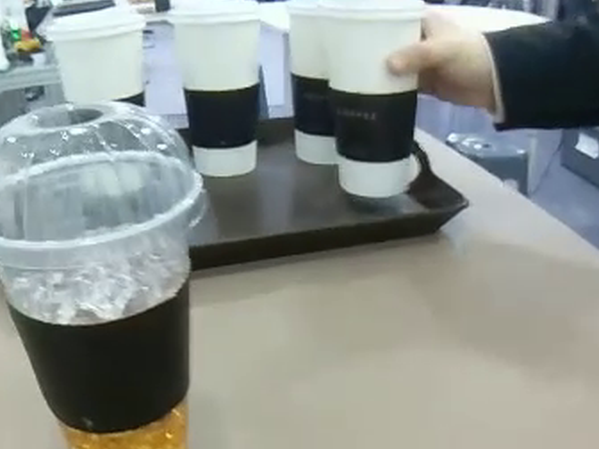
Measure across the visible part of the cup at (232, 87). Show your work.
Physical size ≈ 7.1 cm
Opposite edges: (184, 87), (259, 87)
Apparent size = 259 − 184 = 75 px
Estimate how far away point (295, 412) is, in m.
0.35
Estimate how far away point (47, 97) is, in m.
2.23
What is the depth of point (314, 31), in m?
0.56
